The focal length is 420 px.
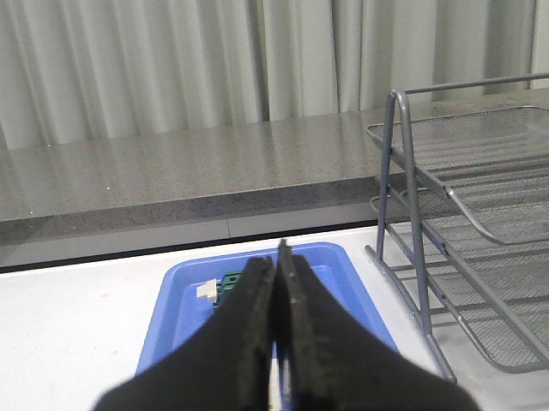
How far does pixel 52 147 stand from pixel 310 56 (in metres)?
0.761

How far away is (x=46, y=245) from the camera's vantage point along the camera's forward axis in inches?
28.15

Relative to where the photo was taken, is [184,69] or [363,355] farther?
[184,69]

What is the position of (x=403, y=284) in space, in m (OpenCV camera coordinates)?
(0.173, 0.132, 0.568)

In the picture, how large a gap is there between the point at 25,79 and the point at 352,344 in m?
1.334

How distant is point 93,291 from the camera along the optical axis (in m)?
0.634

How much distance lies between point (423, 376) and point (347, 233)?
677 millimetres

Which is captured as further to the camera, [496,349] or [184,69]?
[184,69]

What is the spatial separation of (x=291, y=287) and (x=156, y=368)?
0.037 m

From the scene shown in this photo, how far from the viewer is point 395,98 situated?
0.455m

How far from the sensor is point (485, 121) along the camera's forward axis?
0.654m

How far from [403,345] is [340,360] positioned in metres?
0.448

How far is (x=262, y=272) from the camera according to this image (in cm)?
10.8

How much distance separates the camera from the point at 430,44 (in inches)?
45.02

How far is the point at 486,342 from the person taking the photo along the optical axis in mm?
453

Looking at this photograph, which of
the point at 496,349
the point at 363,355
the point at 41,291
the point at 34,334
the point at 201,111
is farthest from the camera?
the point at 201,111

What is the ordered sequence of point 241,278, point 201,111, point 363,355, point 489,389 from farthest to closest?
point 201,111 > point 489,389 > point 241,278 > point 363,355

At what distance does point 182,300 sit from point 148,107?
29.57 inches

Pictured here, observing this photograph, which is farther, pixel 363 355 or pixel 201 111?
pixel 201 111

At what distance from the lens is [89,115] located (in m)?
1.214

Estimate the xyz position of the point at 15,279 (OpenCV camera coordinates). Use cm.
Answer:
(-42.5, 15.3, 69.5)

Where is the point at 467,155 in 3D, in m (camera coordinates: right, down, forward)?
(0.264, -0.043, 0.582)

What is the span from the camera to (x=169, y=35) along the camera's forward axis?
114.5cm
